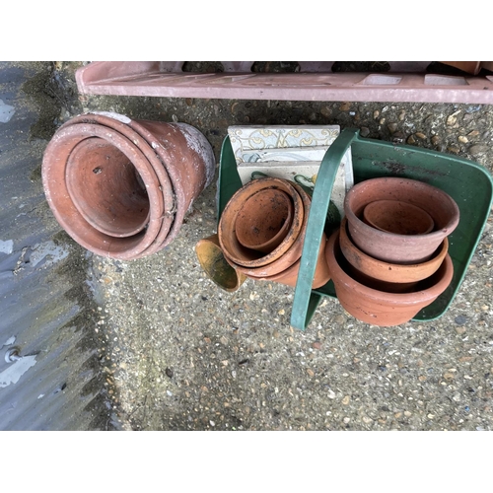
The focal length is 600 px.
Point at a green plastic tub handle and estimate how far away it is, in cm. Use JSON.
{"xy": [316, 229], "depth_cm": 70.1}
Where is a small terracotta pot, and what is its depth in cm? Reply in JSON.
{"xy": [383, 300], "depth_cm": 75.7}
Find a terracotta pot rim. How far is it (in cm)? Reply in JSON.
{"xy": [72, 212], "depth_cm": 93.1}
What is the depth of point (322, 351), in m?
1.143
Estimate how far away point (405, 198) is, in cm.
80.5
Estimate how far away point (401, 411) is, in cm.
111.8
